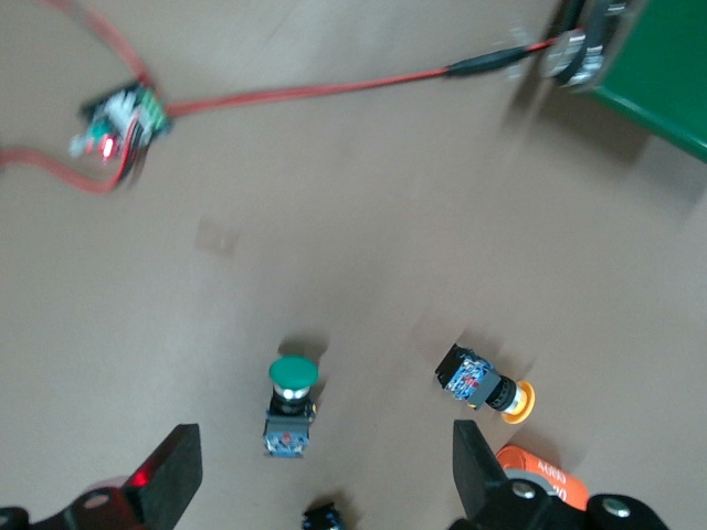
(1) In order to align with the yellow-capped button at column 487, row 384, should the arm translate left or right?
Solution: Relative to my fingers, the yellow-capped button at column 487, row 384 is on my right.
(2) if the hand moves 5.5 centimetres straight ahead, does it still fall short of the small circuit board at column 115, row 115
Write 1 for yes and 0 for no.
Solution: 1
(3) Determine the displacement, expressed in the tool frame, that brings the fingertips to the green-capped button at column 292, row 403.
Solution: The hand-frame displacement from the fingertips to the green-capped button at column 292, row 403 is 4 centimetres left, 6 centimetres down and 16 centimetres forward.
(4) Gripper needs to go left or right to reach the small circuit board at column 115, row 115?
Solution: To line up with the small circuit board at column 115, row 115, the gripper must shift left.
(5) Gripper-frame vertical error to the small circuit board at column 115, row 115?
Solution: For the arm to point straight at the small circuit board at column 115, row 115, its up/down shift in the end effector's frame is 15 centimetres up.
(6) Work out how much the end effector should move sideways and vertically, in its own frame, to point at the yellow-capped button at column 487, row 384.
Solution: The alignment correction needed for the yellow-capped button at column 487, row 384 in the end effector's frame is 12 centimetres right and 5 centimetres down.
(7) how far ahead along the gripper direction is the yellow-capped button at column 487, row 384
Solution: In the pointing direction, the distance still to close between the jaws and the yellow-capped button at column 487, row 384 is 18 centimetres.
